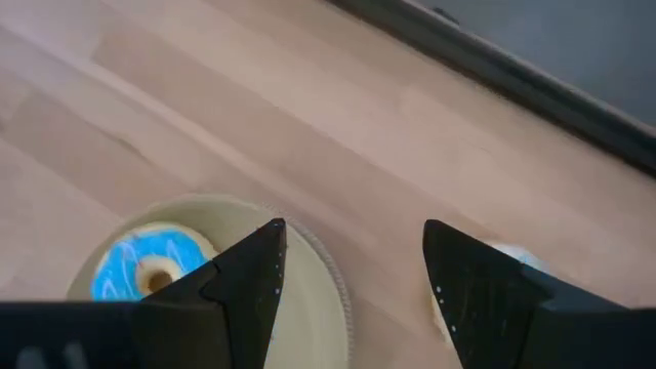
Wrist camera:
Q1. What's the z-distance of the surface at [165, 234] from the camera in centimetres?
A1. 22.6 cm, roughly.

Q2. What's the camera depth reading for the surface at [285, 30] in centimetres?
A2. Depth: 27.9 cm.

Q3. How far away does the surface at [340, 81] sit from the point where this was shot in centimetres?
A3. It's roughly 27.2 cm from the lens.

Q4. Does the surface at [608, 123] sit beyond the 40 cm mark from the camera? Yes or no?
A4. No.

